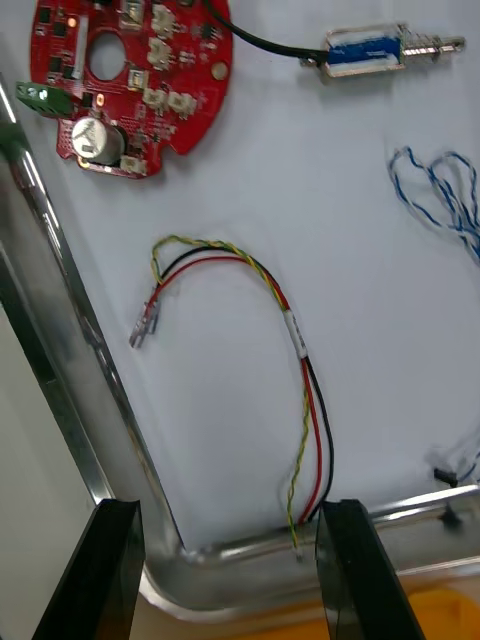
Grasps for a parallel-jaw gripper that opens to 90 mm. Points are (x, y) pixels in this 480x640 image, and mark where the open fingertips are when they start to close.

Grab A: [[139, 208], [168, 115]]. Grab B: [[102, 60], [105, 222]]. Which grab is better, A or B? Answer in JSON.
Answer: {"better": "B", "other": "misses"}

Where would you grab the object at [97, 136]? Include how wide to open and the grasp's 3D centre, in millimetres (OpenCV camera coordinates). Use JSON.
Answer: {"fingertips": [[95, 190], [121, 98]], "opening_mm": 38, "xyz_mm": [-52, -73, 164]}

